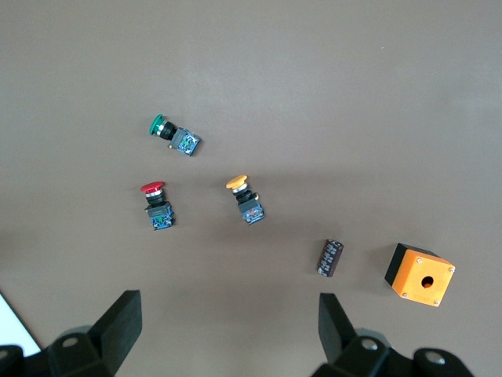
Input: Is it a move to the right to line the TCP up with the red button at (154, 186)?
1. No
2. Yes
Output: 1. No
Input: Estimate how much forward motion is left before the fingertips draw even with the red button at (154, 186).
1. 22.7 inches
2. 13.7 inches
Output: 2. 13.7 inches
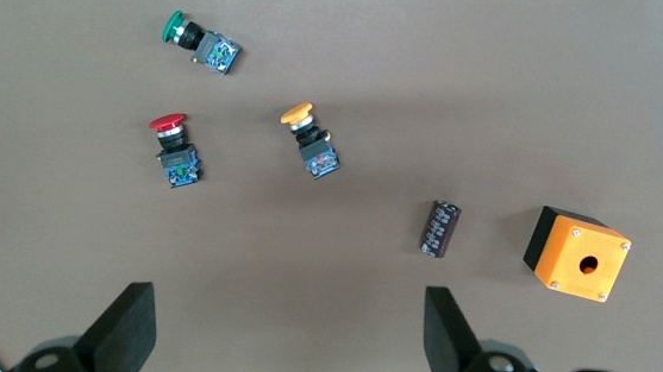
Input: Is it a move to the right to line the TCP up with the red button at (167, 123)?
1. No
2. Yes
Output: 1. No
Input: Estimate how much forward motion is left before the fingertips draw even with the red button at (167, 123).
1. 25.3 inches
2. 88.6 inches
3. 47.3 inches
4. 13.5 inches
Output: 4. 13.5 inches
